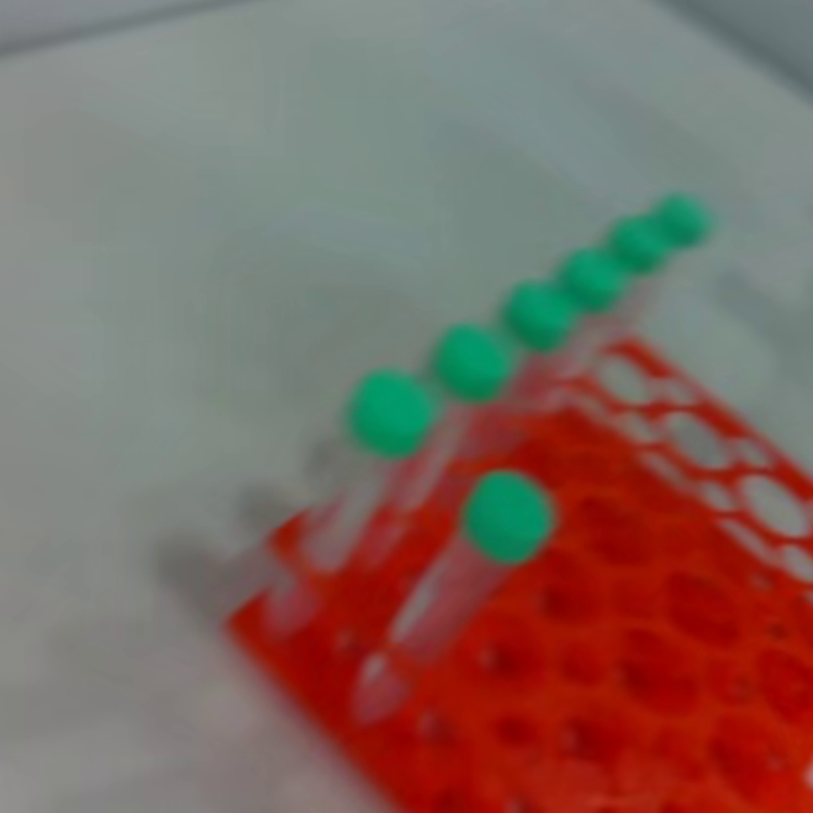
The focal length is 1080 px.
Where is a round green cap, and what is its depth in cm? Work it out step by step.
Position in the image: (507, 511)
Endpoints: (470, 494), (546, 540)
Size in pixels = sqrt((546 - 470)^2 + (540 - 494)^2) = 89 px
Real size ≈ 2.1 cm
Depth = focal length * real size / size in pixels = 1080 * 2.1 / 89 = 25.5 cm
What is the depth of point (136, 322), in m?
0.415
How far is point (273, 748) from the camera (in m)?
0.325
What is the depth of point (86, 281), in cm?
41.9
